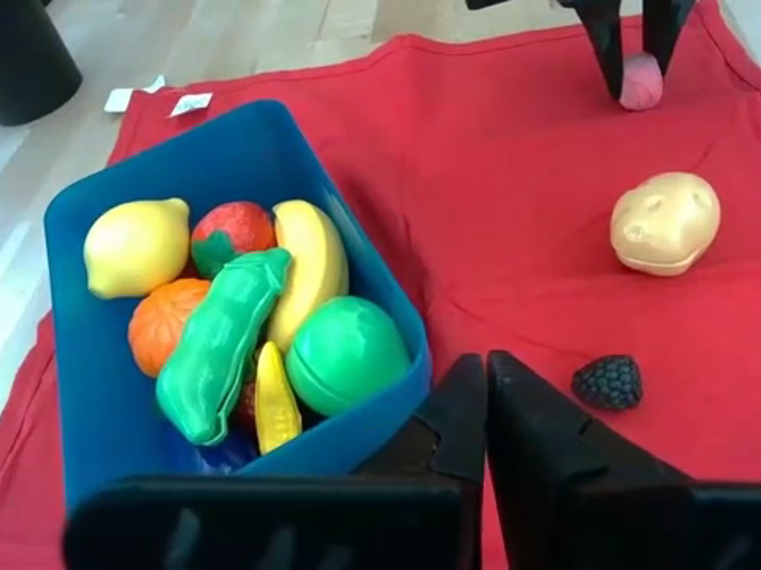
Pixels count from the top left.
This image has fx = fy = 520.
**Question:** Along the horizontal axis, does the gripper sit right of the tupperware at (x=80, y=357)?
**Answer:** Yep.

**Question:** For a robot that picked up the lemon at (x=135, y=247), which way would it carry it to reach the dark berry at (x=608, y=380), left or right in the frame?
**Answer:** Right.

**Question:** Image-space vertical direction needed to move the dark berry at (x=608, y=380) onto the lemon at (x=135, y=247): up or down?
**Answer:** Up.

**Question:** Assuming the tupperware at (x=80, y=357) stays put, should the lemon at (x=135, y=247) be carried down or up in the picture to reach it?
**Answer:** Down.

